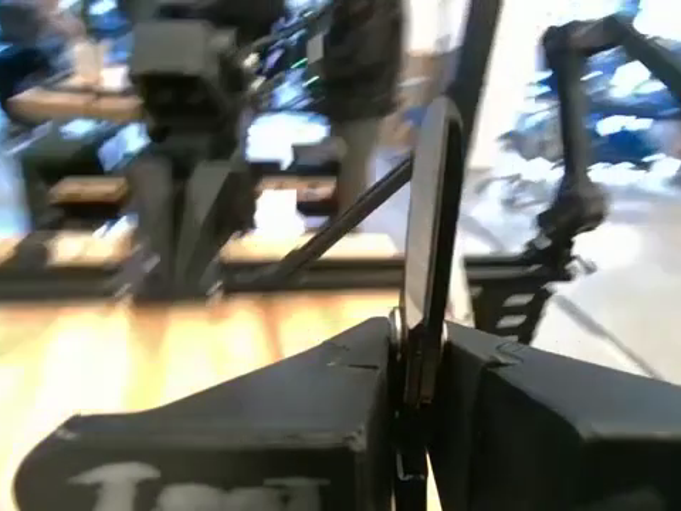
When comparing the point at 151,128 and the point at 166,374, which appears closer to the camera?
the point at 151,128

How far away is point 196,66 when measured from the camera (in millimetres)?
234

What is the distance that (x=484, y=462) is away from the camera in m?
0.063

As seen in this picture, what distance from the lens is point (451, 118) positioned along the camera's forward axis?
0.252 feet

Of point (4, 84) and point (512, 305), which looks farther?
point (4, 84)

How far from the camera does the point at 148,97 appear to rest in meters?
0.248

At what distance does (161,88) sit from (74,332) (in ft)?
1.256

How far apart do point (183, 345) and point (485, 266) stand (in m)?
0.491

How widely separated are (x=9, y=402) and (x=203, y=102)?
1.167 feet

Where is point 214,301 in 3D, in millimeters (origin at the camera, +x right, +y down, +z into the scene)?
(-163, 60, 606)

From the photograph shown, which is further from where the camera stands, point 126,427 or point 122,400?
point 122,400

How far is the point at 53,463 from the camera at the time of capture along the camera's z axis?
0.038m

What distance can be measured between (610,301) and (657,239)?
1536mm

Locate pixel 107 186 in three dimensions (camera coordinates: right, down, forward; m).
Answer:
(-0.139, -0.041, 0.279)

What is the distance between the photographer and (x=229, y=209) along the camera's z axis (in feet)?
0.867

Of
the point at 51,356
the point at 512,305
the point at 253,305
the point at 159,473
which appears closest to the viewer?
the point at 159,473

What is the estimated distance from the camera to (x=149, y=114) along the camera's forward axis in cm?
25.8

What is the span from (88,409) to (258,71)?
0.344 metres

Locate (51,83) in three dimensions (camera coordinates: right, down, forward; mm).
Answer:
(-1103, -660, 1789)

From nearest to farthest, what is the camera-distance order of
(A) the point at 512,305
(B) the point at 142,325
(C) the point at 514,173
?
(B) the point at 142,325, (A) the point at 512,305, (C) the point at 514,173

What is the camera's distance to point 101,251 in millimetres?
668

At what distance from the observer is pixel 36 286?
22.21 inches
